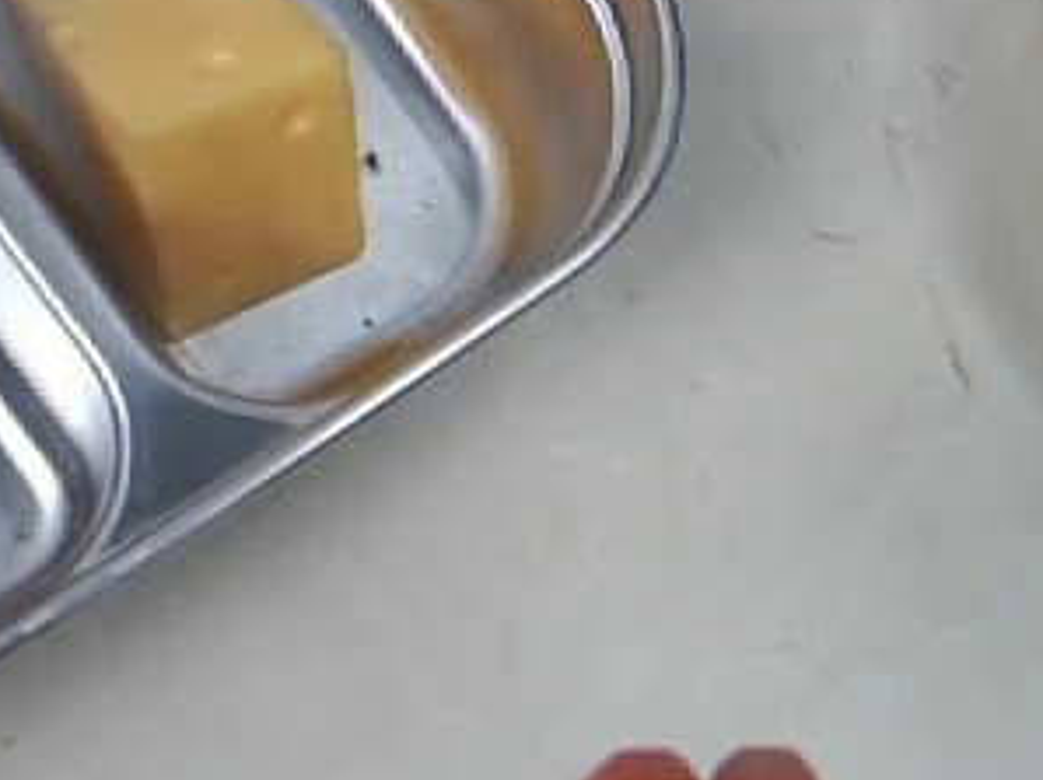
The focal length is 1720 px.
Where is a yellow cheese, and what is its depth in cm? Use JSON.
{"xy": [211, 89], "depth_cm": 23.6}
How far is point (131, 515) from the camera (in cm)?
21.0
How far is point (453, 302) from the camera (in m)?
0.281
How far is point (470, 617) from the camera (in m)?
0.273
